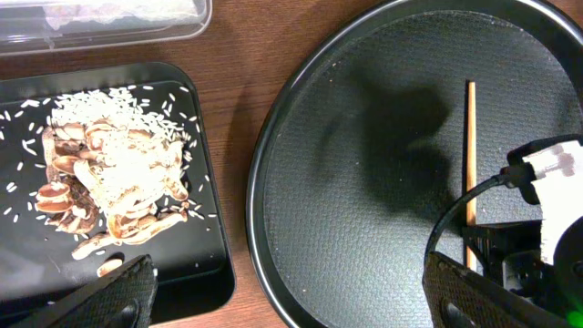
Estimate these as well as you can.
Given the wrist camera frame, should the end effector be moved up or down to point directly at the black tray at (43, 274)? Direction: down.
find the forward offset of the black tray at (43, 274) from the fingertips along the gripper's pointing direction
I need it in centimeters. 10.3 cm in the pointing direction.
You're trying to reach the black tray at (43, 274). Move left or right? Hmm, left.
